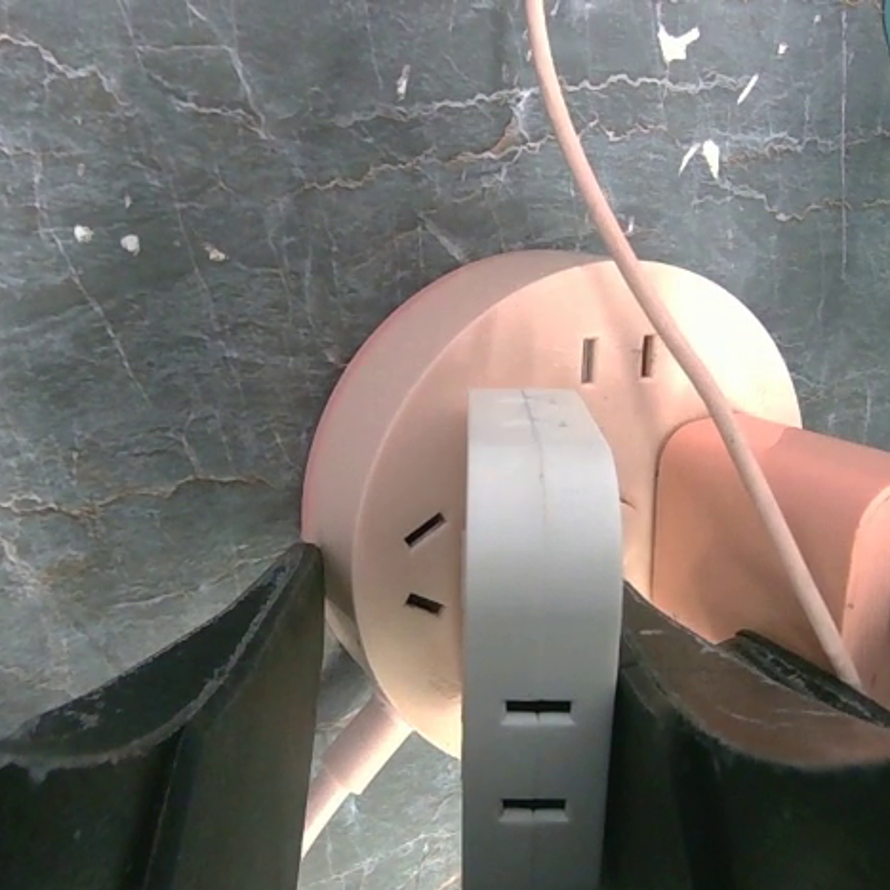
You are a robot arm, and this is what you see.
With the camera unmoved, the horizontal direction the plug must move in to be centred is left.
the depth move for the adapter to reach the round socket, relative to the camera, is farther
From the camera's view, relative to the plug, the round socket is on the left.
